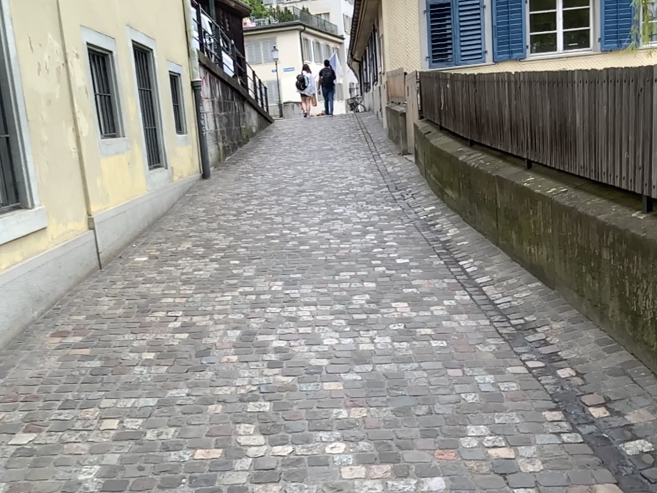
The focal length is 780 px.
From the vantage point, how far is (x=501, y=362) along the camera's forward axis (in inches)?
149

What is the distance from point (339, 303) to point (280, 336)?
0.69 meters

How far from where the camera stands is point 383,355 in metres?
3.99

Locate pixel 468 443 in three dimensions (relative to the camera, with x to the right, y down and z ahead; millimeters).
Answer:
(539, 758, 3007)

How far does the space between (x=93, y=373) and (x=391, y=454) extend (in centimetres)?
170

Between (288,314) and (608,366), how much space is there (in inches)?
74.6

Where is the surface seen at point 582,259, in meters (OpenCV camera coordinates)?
(1.36, 0.07, 4.22)

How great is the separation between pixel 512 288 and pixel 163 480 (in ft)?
9.49

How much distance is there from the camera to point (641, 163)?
3659mm

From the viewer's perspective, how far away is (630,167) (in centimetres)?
378

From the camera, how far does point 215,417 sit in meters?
3.33

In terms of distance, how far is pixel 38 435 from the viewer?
3199 millimetres

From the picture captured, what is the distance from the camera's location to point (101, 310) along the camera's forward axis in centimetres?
494

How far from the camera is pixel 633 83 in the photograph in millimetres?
3653

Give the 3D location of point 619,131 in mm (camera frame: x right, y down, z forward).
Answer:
(1405, -558, 3853)

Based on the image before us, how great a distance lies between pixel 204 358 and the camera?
13.2 feet
